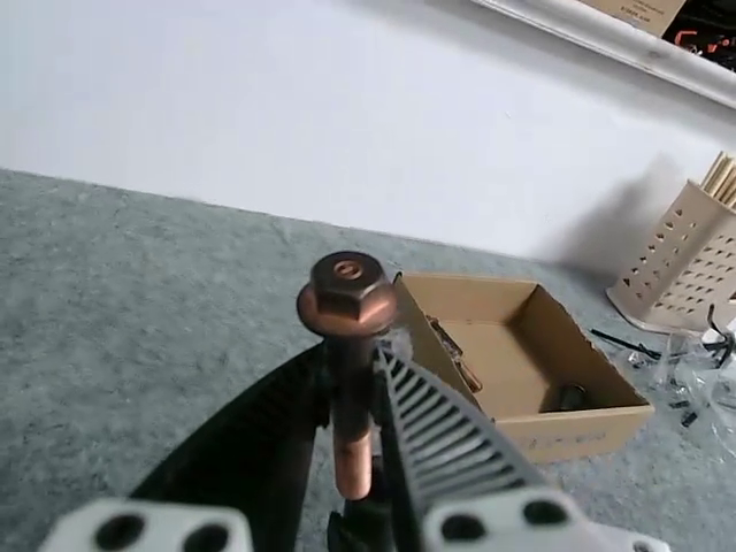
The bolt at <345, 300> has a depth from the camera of 4.2 in.
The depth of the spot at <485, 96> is 19.9 in.
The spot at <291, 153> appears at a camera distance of 19.4 in.
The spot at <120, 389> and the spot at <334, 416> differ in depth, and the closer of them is the spot at <334, 416>.
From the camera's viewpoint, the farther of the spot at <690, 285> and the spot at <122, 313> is the spot at <690, 285>.
